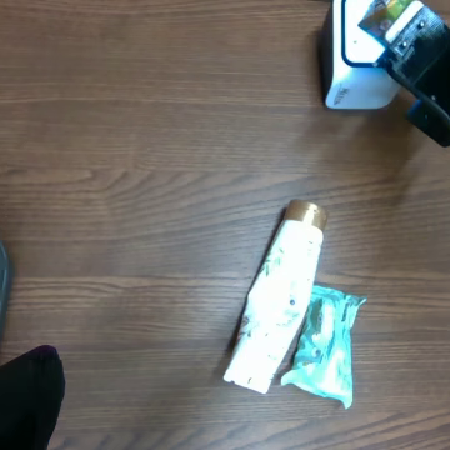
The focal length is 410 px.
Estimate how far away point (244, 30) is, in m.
0.533
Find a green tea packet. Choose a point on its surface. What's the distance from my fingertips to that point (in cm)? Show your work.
Where the fingertips would meet: pixel (266, 369), depth ~ 9.5 cm
Green tea packet: pixel (319, 374), depth ~ 42.5 cm
Forward = object depth - fingertip depth = 42.5 - 9.5 = 33.0 cm
Right of the fingertips ~ 5.2 cm
Down from the fingertips ~ 12.2 cm
Distance = sqrt(forward**2 + right**2 + down**2) = sqrt(33.0**2 + 5.2**2 + 12.2**2) = 35.6 cm
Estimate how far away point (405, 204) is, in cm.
51.8
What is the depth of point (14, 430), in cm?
8.2
